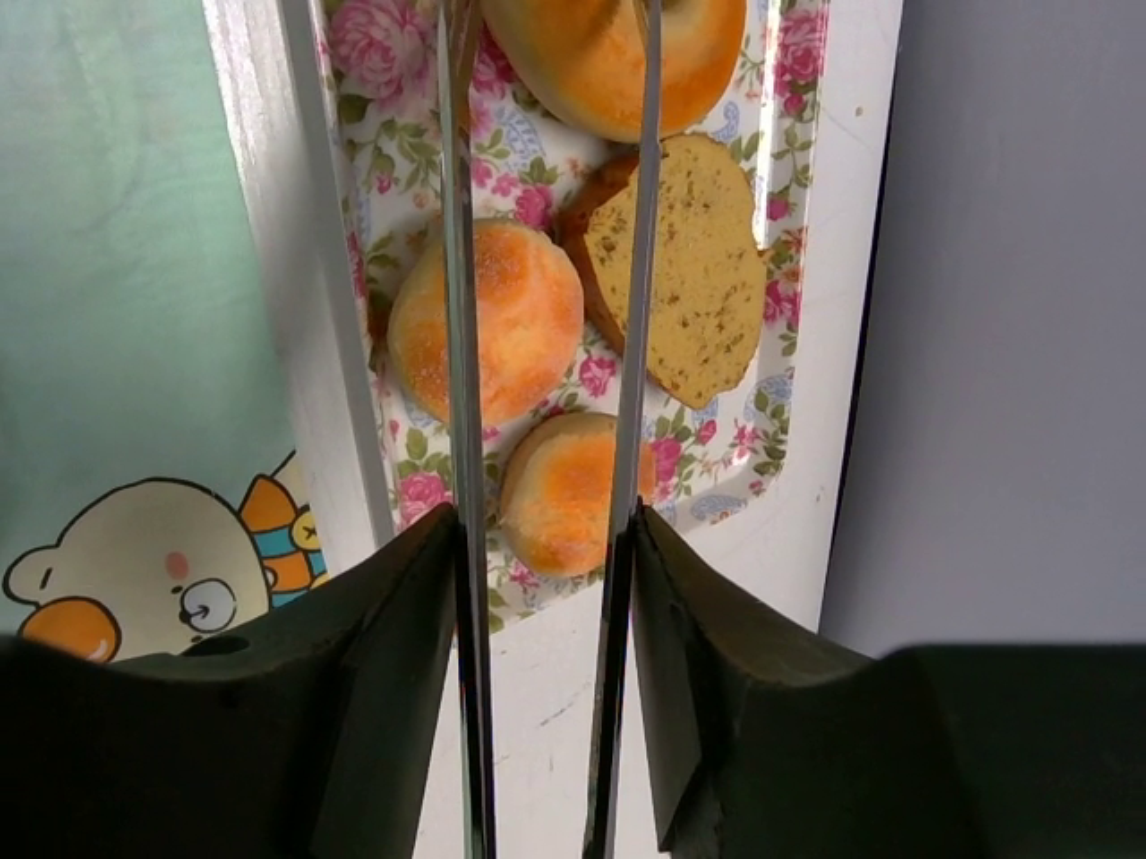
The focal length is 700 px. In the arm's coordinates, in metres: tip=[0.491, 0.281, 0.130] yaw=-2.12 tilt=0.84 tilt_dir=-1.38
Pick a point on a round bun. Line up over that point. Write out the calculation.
Round bun: at (559, 473)
Going straight down, the gripper lands at: (344, 398)
Gap right in the image ≈ 0.063 m
Gap up in the image ≈ -0.032 m
Image right, in the arm's axes = (cos(yaw), sin(yaw)) = (cos(-2.12), sin(-2.12)) = (-0.522, -0.853)
Image up, in the arm's axes = (-sin(yaw), cos(yaw)) = (0.853, -0.522)
Move = gap right × image right + gap up × image up = 0.063 × (-0.522, -0.853) + (-0.032) × (0.853, -0.522) = (-0.060, -0.037) m
Target = tip + move = (0.491, 0.281) + (-0.060, -0.037) = (0.431, 0.244) m
Length of the move = √((-0.060)² + (-0.037)²) = 0.070 m
Already lined up (within 0.02 m)? 0.070 ≥ 0.02, so no
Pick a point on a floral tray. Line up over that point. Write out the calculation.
Floral tray: at (718, 451)
Going straight down, the gripper lands at: (344, 398)
Gap right in the image ≈ 0.187 m
Gap up in the image ≈ -0.062 m
Image right, in the arm's axes = (cos(yaw), sin(yaw)) = (cos(-2.12), sin(-2.12)) = (-0.522, -0.853)
Image up, in the arm's axes = (-sin(yaw), cos(yaw)) = (0.853, -0.522)
Move = gap right × image right + gap up × image up = 0.187 × (-0.522, -0.853) + (-0.062) × (0.853, -0.522) = (-0.150, -0.127) m
Target = tip + move = (0.491, 0.281) + (-0.150, -0.127) = (0.341, 0.154) m
Length of the move = √((-0.150)² + (-0.127)²) = 0.197 m
Already lined up (within 0.02 m)? 0.197 ≥ 0.02, so no
